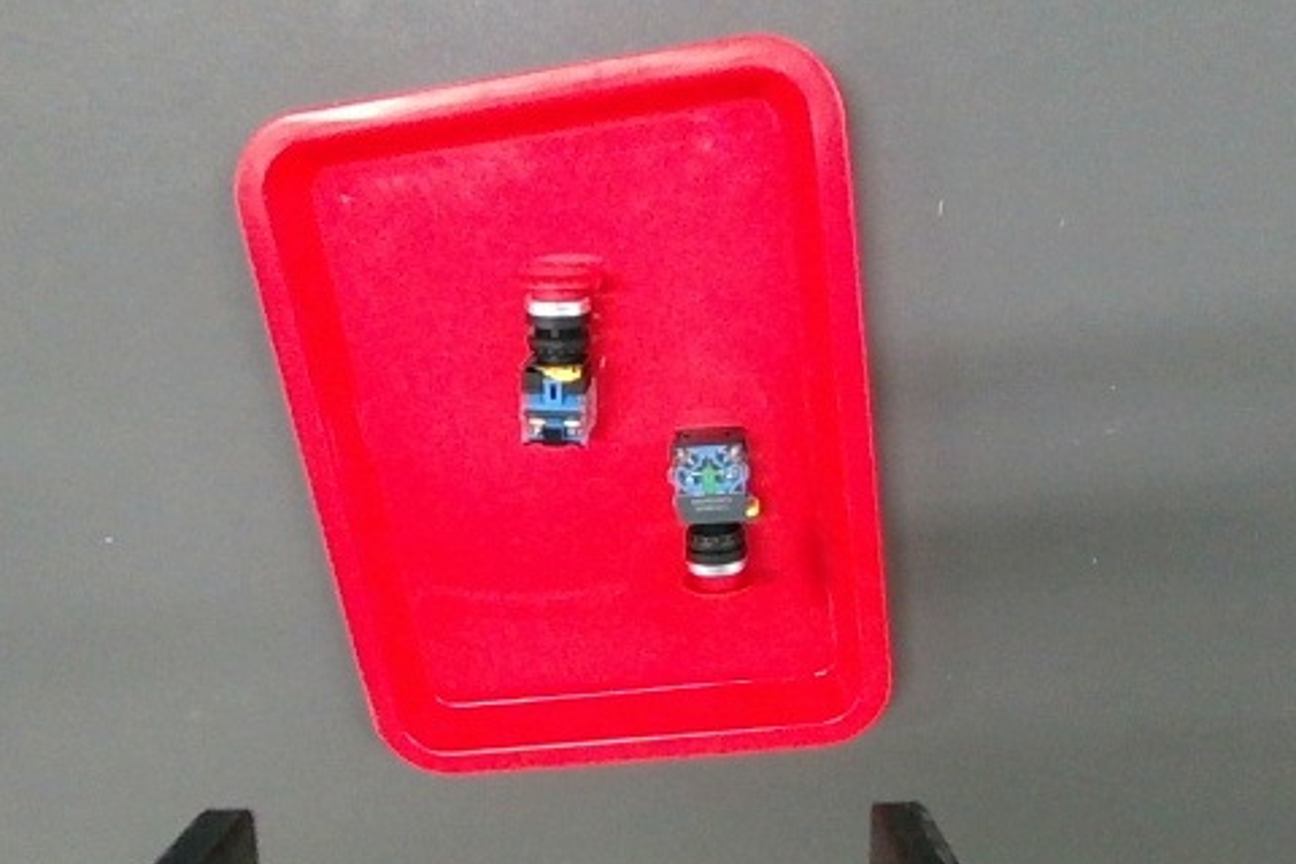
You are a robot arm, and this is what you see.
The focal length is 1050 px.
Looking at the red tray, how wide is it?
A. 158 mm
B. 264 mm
B
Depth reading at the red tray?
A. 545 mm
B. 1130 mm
A
